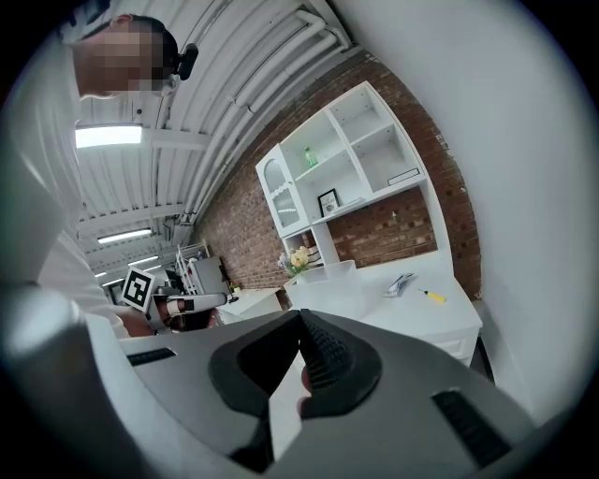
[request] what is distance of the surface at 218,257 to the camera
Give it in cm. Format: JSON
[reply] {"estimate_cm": 258.5}
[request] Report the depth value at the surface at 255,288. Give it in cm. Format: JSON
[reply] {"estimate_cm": 212.3}
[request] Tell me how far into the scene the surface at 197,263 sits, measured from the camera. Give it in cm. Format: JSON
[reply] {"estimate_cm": 223.8}
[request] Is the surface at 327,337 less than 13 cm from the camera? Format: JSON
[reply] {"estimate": true}
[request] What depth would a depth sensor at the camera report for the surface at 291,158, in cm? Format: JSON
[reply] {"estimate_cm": 97.0}
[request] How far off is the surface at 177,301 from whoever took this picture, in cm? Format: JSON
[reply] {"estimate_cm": 18.6}
